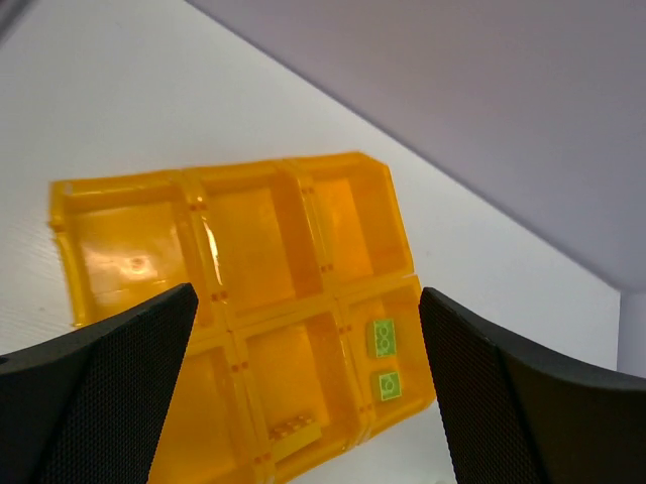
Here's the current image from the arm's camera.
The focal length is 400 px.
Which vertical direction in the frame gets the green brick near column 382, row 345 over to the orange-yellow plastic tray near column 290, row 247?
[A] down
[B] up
[B]
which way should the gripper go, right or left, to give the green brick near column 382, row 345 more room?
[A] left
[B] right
[A]
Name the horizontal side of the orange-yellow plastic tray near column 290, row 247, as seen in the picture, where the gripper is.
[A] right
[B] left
[A]
